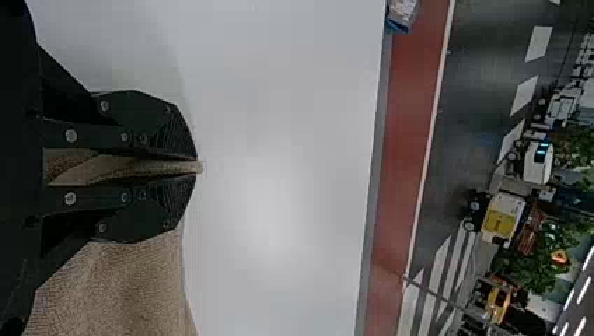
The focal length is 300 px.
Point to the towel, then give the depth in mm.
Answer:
(119, 280), 208 mm

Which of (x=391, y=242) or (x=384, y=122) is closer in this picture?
(x=384, y=122)

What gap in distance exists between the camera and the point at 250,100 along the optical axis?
24.5 cm

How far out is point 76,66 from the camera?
0.530 feet

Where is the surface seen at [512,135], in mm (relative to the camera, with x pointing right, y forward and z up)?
(4346, 6083, 640)

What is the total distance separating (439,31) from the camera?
2.395m

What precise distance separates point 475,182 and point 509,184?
1421 millimetres

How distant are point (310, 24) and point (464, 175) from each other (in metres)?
4.615

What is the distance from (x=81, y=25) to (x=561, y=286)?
16415mm

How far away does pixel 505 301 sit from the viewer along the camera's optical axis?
6.965 metres

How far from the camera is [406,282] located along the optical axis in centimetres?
337.8

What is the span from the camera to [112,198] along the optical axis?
163 mm

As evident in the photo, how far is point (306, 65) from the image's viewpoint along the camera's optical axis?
27.7 cm

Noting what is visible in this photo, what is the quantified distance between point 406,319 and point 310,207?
4.631 m

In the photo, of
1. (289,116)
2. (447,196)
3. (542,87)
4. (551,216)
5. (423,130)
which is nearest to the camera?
(289,116)

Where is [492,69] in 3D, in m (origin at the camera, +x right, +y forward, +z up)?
(2.468, 3.801, 1.234)

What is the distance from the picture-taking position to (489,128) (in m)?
4.550

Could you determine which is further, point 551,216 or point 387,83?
point 551,216
